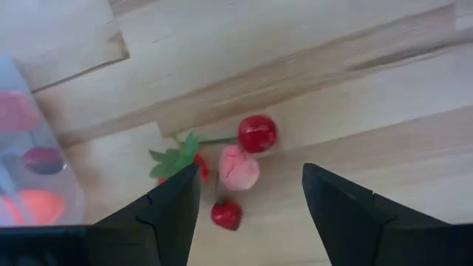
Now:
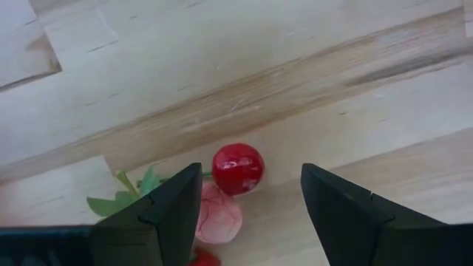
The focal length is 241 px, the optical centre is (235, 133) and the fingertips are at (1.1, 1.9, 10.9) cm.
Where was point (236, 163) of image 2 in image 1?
[255, 131]
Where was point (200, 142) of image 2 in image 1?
[230, 113]
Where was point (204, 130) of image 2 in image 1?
[232, 104]
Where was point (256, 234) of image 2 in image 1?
[271, 188]
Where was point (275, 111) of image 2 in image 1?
[288, 91]
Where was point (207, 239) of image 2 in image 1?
[232, 186]
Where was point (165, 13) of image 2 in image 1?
[209, 12]
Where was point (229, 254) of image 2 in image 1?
[249, 202]
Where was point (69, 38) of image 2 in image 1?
[139, 32]
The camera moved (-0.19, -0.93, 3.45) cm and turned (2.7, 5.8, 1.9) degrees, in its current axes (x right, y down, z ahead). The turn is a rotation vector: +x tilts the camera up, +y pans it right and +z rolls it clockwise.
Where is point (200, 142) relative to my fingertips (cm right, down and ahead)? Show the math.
Match in image 1: (230, 113)
Lens distortion: small
Without the rotation = (230, 113) rotated by (-2.7, -5.8, -1.9) degrees = (205, 125)
Disparity in y = 125 - 142 = -17 px
Pixels from centre = 125 - 133 = -8 px
Depth = (focal length · move down - pixels from centre · move ahead) / disparity = (241 · (-0.93) - (-8) · 3.45) / (-17) = (-224.13 - (-27.6)) / (-17) = -196.53 / (-17) = 11.6 cm
Right of the camera = (x - centre x) · depth / focal length = (200 - 235) · 11.6 / 241 = -1.7 cm
Down from the camera = (y - centre y) · depth / focal length = (142 - 133) · 11.6 / 241 = 0.4 cm
From the fingertips = (right, down, depth) - fingertips = (-1.7, 0.4, 11.6) - (1.1, 1.9, 10.9) = (-2.8, -1.5, 0.7) cm
Would closing now pinch that exact spot? maybe
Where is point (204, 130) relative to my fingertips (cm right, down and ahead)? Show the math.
Match in image 1: (232, 104)
Lens distortion: small
Without the rotation = (232, 104) rotated by (-2.7, -5.8, -1.9) degrees = (207, 116)
Disparity in y = 116 - 130 = -14 px
Pixels from centre = 116 - 133 = -17 px
Depth = (focal length · move down - pixels from centre · move ahead) / disparity = (241 · (-0.93) - (-17) · 3.45) / (-14) = (-224.13 - (-58.65)) / (-14) = -165.48 / (-14) = 11.8 cm
Right of the camera = (x - centre x) · depth / focal length = (204 - 235) · 11.8 / 241 = -1.5 cm
Down from the camera = (y - centre y) · depth / focal length = (130 - 133) · 11.8 / 241 = -0.1 cm
From the fingertips = (right, down, depth) - fingertips = (-1.5, -0.1, 11.8) - (1.1, 1.9, 10.9) = (-2.6, -2.0, 0.9) cm
Would closing now pinch that exact spot? no
